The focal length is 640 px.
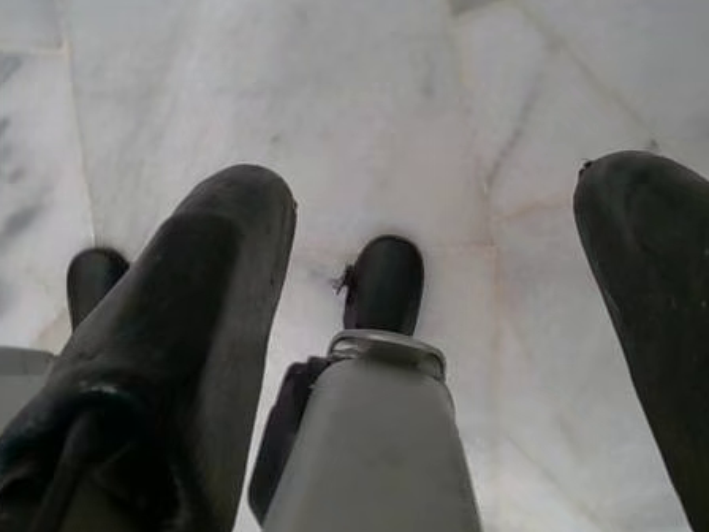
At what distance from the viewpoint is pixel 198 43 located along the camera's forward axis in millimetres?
631

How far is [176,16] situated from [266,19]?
90 millimetres

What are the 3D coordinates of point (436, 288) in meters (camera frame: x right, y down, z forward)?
(0.083, 0.023, 0.656)

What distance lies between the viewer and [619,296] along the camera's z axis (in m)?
0.08

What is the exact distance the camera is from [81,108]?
647 mm

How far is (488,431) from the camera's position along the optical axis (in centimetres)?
68.1

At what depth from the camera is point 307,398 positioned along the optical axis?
0.28 m

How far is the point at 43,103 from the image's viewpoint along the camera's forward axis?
25.54 inches

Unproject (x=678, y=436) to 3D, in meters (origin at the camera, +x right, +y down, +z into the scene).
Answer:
(0.036, 0.019, 0.072)

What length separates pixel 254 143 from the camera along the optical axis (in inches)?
25.37

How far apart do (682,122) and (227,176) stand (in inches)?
25.15

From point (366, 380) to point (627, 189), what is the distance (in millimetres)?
179

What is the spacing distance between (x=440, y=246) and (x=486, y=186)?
7.5 centimetres

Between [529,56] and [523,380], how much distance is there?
0.33m

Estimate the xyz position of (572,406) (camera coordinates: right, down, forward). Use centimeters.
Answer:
(22.7, 14.6, 66.8)

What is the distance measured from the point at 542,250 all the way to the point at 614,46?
20.9 cm

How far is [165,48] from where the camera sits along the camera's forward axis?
0.63 metres

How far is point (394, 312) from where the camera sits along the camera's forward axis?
24.42 inches
